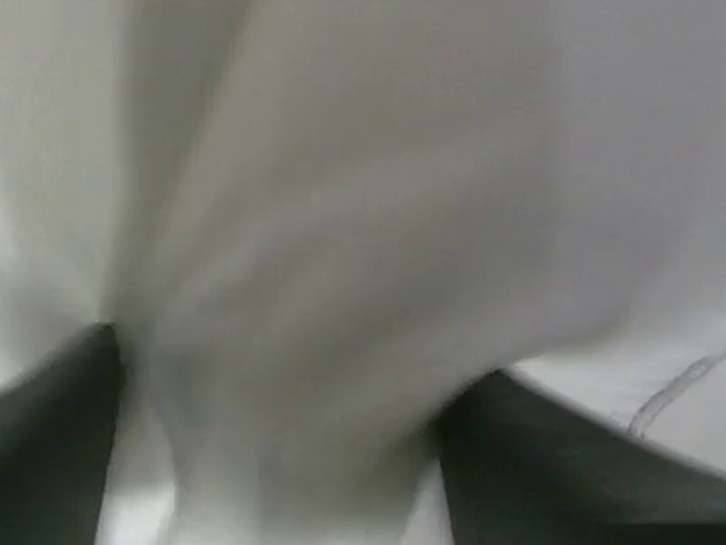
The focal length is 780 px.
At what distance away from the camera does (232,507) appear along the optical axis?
135 mm

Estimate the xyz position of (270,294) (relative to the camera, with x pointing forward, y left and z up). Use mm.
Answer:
(133, 16, -4)

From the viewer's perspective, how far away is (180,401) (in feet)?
0.443

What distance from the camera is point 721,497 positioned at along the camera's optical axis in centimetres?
7.4

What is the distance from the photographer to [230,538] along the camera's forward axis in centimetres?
13.6

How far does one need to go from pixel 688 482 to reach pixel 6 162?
133 millimetres

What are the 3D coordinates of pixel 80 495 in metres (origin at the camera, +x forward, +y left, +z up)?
(0.104, 0.039, -0.031)

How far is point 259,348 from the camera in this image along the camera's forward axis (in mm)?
133

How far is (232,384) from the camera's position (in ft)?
0.436

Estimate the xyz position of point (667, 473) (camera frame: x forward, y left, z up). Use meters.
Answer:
(0.083, -0.031, -0.020)

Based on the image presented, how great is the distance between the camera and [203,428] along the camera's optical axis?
0.134 m

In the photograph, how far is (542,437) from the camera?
93 millimetres

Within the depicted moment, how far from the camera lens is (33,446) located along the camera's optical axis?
0.087 meters

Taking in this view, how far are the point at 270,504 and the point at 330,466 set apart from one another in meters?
0.013

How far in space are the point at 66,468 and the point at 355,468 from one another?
0.053m
